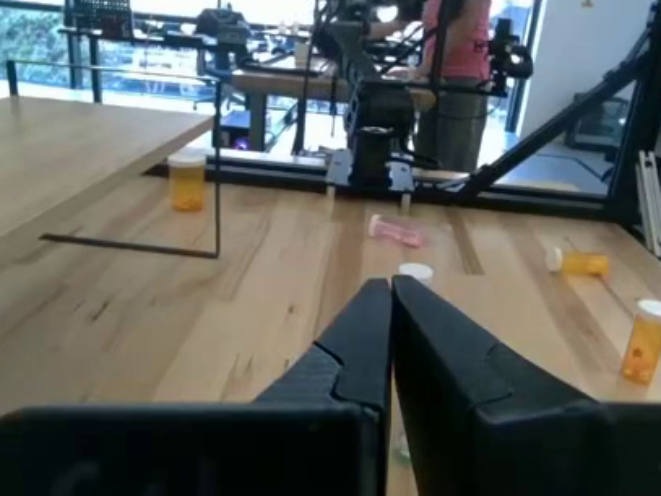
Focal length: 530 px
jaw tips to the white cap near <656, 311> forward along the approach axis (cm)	24.0
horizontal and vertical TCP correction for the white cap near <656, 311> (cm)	right by 22.2 and down by 14.7
